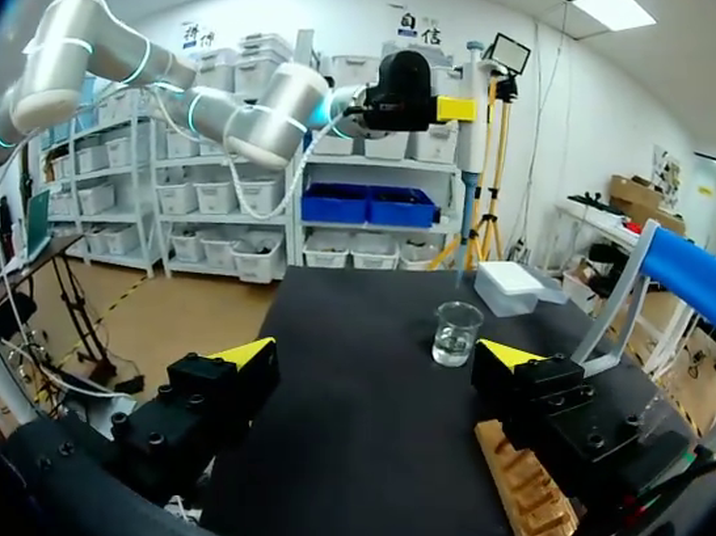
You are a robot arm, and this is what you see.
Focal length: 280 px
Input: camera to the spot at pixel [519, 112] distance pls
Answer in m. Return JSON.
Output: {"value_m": 1.87}
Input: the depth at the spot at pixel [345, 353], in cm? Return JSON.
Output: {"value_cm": 41}
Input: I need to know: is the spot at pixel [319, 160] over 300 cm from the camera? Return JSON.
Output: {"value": false}
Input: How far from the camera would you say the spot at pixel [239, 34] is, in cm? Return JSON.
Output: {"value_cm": 158}
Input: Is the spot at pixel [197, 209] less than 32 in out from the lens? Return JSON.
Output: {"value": false}
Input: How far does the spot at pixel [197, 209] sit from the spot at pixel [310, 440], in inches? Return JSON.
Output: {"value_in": 82}
